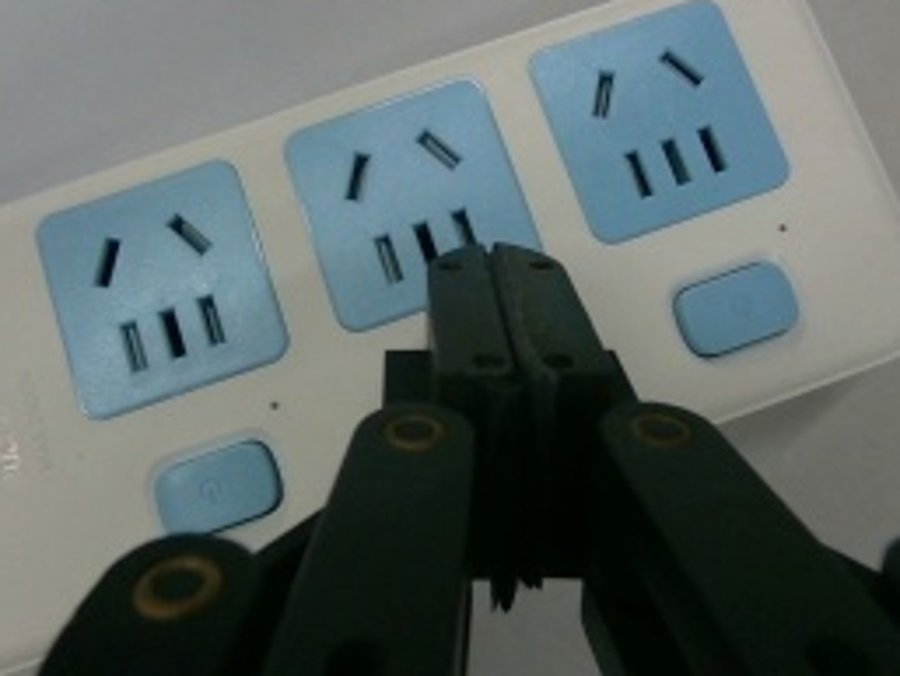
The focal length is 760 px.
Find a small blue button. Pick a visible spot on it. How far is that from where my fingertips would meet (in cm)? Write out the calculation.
Where the fingertips would meet: pixel (496, 299), depth: about 11.2 cm
Small blue button: pixel (218, 481), depth: about 11.4 cm
Ahead = object depth - fingertip depth = 11.4 - 11.2 = 0.2 cm
Right of the fingertips: about -4.2 cm
Down from the fingertips: about 2.8 cm
Distance = sqrt(ahead^2 + right^2 + down^2) = sqrt(0.2^2 + (-4.2)^2 + 2.8^2) = 5.1 cm
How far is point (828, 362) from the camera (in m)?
0.116
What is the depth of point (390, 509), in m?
0.061
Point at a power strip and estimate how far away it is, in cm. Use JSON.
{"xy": [386, 309], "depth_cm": 11.8}
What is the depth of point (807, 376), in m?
0.116
